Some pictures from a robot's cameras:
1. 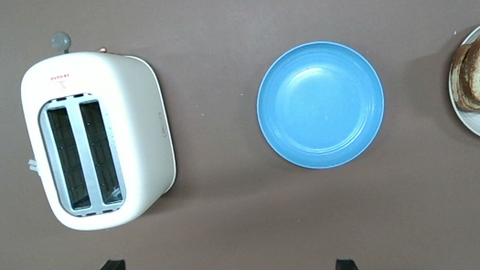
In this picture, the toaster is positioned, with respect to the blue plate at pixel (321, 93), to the left.
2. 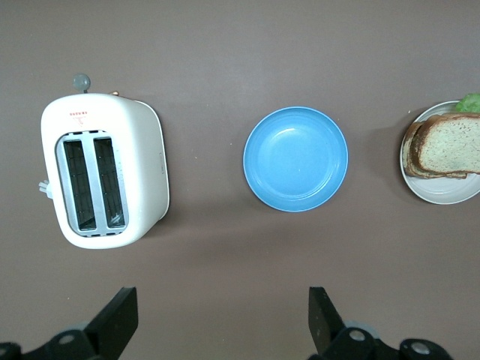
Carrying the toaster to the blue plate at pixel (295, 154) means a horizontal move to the right in the frame.
